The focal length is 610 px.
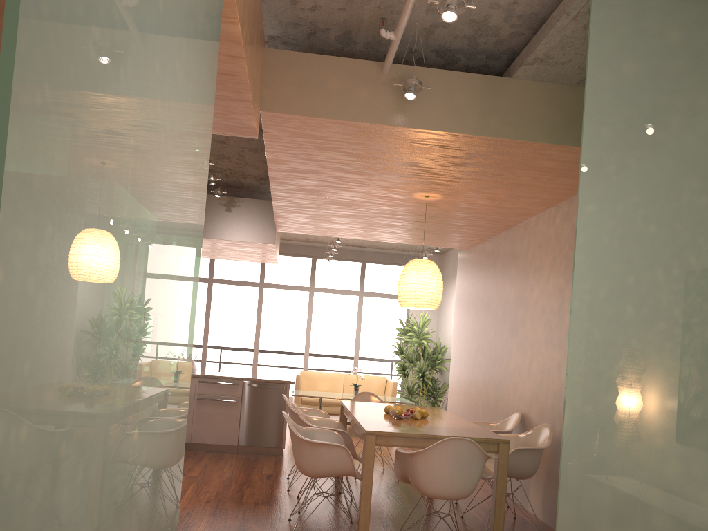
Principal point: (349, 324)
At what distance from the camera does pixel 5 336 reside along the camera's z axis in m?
0.64

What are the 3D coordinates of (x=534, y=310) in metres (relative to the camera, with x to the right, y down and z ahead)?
(1.76, -0.14, 5.81)

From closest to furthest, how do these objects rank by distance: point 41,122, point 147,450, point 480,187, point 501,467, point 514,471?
point 41,122 < point 147,450 < point 501,467 < point 514,471 < point 480,187

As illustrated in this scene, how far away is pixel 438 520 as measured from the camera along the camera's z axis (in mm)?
5042

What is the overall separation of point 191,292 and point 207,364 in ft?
35.3

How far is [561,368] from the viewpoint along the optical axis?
202 inches

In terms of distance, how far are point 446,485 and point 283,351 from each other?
28.4ft

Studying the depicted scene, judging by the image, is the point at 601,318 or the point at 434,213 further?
the point at 434,213

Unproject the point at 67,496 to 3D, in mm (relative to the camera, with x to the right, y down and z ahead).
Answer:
(-403, 246, 871)

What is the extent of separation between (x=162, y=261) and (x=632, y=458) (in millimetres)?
2429

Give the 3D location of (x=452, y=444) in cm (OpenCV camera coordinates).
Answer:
(66, 77, 389)

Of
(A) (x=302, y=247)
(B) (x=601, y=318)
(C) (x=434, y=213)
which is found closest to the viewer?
(B) (x=601, y=318)

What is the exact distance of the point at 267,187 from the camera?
815cm

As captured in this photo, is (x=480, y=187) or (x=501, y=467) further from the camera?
(x=480, y=187)

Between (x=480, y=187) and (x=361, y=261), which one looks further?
(x=361, y=261)

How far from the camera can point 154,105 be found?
3.89ft

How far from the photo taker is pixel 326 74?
151 inches

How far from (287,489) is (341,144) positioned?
3.18 metres

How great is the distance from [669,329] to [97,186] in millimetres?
2763

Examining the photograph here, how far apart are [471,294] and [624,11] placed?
5.15 meters

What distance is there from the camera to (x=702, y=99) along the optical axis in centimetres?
294

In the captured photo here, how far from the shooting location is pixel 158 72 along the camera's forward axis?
3.93ft

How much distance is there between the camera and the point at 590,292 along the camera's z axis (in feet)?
9.40
